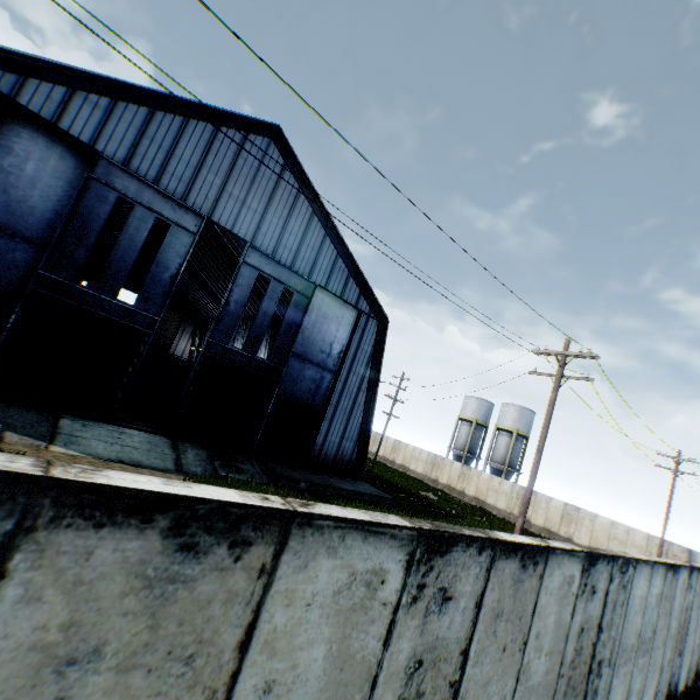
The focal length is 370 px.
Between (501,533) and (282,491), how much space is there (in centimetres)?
1409

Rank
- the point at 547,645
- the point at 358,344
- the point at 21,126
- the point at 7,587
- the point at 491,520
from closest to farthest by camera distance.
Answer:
the point at 7,587
the point at 547,645
the point at 21,126
the point at 358,344
the point at 491,520

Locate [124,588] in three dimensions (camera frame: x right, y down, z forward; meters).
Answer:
(-1.03, 1.09, 1.71)

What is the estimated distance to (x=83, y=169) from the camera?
52.8ft

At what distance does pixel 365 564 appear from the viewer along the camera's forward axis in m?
2.59

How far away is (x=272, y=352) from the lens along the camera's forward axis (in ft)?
68.9

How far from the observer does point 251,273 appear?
788 inches

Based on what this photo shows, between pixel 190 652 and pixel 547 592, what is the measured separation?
14.0 ft

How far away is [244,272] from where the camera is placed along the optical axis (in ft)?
64.9

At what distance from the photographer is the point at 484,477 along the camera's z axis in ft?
128

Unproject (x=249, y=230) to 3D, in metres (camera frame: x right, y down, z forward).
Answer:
(-5.32, -6.31, 19.95)

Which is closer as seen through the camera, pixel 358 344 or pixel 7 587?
pixel 7 587

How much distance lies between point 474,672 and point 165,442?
16432mm

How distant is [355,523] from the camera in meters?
2.51

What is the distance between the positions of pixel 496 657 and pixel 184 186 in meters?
20.2

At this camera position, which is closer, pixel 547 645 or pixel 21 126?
pixel 547 645

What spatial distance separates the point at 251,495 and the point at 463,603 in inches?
96.7

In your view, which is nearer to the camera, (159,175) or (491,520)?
(159,175)

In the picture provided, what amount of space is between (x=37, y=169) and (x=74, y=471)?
19216 mm

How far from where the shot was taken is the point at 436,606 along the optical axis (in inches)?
123

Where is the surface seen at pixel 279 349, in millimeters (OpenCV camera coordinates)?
(-3984, -18, 21257)

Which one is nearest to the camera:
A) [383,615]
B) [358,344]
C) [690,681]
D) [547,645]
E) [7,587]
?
[7,587]

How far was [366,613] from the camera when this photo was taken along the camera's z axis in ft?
8.63
